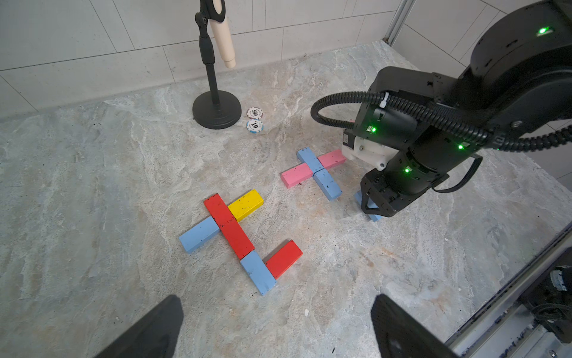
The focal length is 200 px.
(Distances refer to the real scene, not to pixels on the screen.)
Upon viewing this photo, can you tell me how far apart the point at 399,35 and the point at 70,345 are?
44.97 inches

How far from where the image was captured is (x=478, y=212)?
425 millimetres

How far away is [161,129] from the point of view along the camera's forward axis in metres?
0.448

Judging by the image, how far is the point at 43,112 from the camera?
44.7cm

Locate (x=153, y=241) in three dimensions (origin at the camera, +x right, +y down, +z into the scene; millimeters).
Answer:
(-206, 85, 333)

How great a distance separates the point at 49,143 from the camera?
0.408m

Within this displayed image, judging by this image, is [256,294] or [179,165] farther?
[179,165]

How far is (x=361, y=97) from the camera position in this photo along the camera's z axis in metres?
0.211

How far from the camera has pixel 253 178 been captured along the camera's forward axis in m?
0.408

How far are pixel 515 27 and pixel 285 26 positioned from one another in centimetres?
54.8

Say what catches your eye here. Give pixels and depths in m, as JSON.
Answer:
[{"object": "blue bar block", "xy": [200, 233], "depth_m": 0.329}, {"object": "yellow block", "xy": [246, 203], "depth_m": 0.366}, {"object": "blue foot block", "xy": [258, 273], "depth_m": 0.311}]

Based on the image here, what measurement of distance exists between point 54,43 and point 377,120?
2.018ft

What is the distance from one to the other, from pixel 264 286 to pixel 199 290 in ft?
0.326

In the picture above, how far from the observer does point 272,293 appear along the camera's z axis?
1.024 ft

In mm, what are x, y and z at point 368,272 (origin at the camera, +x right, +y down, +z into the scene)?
(154, 137, 341)

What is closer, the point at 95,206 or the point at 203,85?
the point at 95,206

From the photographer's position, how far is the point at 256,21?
0.535 metres

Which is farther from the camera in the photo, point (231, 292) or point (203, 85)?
point (203, 85)
